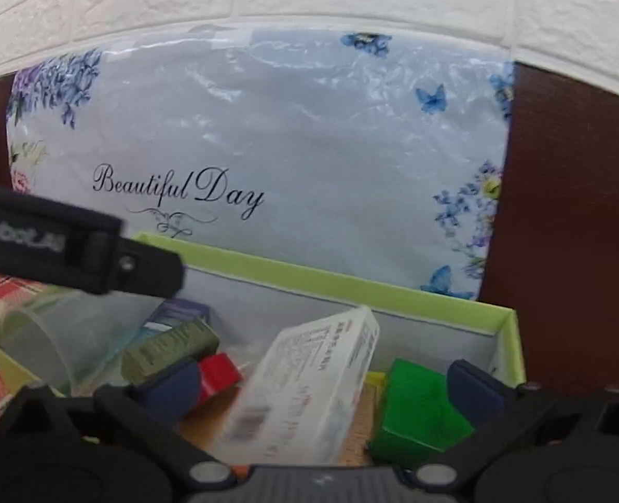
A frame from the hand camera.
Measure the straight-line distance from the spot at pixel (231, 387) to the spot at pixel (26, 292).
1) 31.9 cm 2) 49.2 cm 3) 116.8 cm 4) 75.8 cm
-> 1
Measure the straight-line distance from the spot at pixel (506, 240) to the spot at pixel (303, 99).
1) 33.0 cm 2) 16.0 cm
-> 2
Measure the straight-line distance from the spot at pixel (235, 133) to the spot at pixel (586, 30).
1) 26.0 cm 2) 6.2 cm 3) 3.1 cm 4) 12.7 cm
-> 1
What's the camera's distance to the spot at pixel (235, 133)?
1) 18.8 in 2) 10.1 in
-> 2
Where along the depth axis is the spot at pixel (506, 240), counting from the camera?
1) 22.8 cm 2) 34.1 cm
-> 1
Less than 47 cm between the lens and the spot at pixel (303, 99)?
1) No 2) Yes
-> 2
